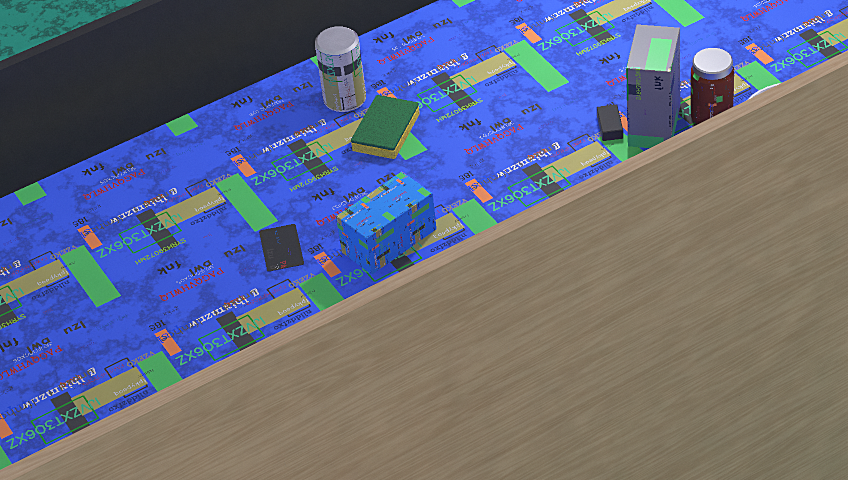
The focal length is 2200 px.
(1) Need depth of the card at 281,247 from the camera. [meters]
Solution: 3.17 metres
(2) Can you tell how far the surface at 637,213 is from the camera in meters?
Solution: 2.64 metres
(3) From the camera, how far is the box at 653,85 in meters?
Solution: 3.17 metres
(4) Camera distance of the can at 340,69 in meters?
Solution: 3.30 metres
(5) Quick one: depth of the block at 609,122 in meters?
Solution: 3.27 metres
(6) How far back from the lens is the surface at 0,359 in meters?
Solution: 3.06 metres
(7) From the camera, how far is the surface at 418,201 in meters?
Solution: 3.11 metres
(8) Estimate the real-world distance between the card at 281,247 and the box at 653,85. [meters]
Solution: 0.58 metres
